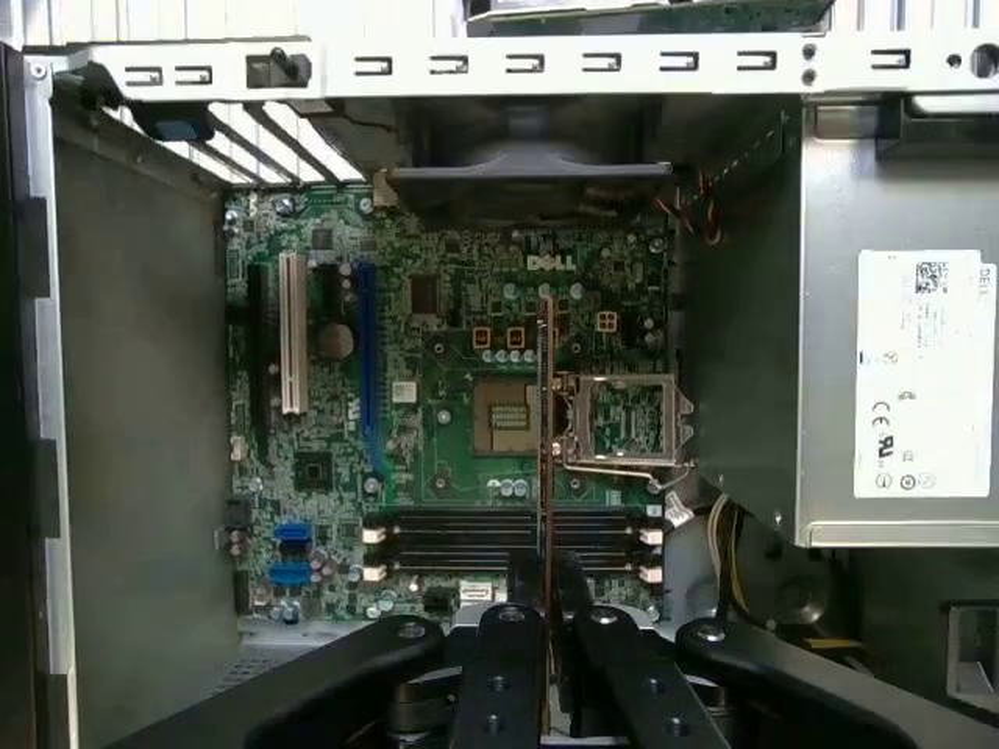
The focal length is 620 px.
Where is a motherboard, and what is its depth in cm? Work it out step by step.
Location: (386, 347)
Endpoints: (230, 403), (675, 409)
Apparent span = sqrt((675 - 230)**2 + (409 - 403)**2) = 445 px
Real span ~ 24.4 cm
Distance from the camera = focal length * real span / apparent span = 620 * 24.4 / 445 = 34.0 cm
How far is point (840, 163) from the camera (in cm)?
18.9
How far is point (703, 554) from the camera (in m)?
0.352
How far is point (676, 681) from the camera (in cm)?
9.2
